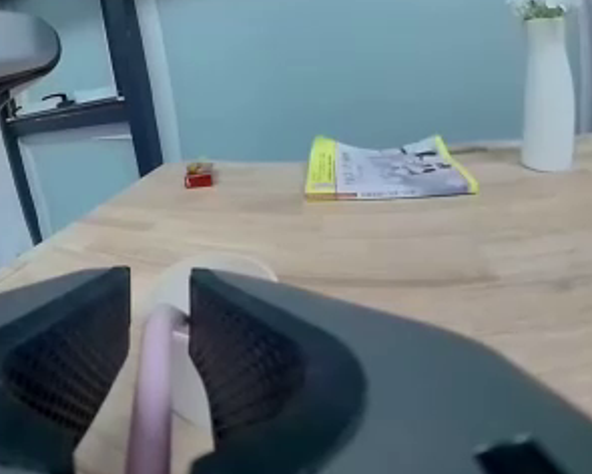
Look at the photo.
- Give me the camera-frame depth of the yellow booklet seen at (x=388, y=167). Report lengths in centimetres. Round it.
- Seen from the camera, the yellow booklet seen at (x=388, y=167) lies at a depth of 53 cm.
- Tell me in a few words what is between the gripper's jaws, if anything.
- a pinkish-purple, curved handle-like object
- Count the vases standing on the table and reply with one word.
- One
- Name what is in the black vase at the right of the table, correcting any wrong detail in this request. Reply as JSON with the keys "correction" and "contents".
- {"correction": "The vase is white, not black.", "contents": "white flowers"}
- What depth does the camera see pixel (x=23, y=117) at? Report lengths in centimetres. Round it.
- Seen from the camera, pixel (x=23, y=117) lies at a depth of 93 cm.
